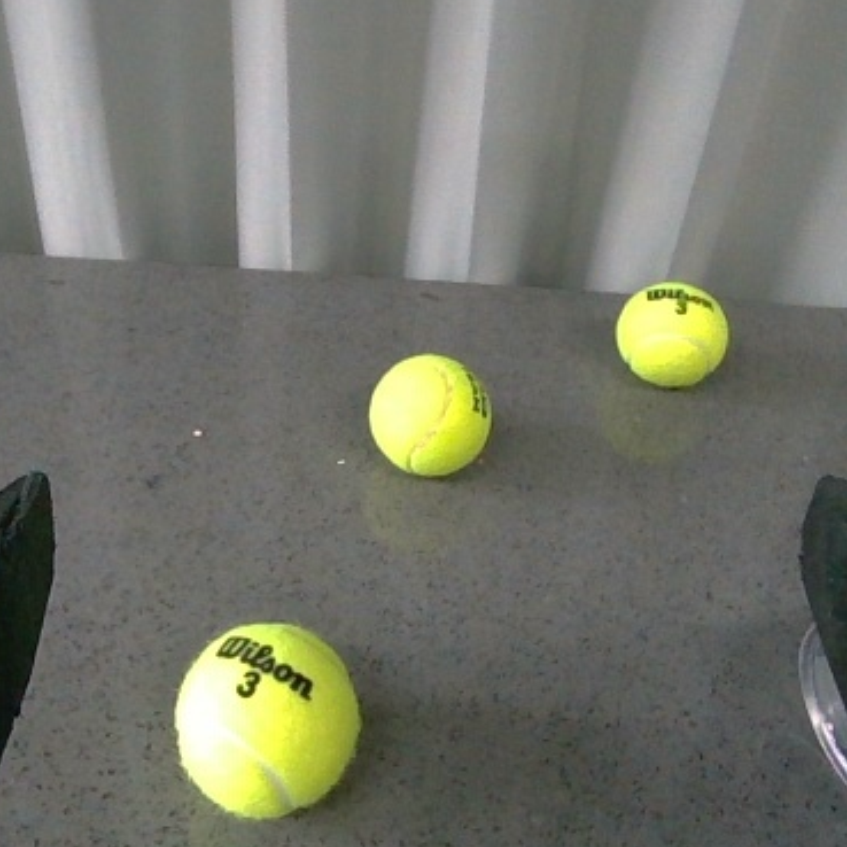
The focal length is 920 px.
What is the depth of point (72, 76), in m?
0.631
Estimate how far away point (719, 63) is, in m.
0.600
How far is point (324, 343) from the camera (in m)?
0.628
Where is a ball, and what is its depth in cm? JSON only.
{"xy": [269, 721], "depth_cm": 31.5}
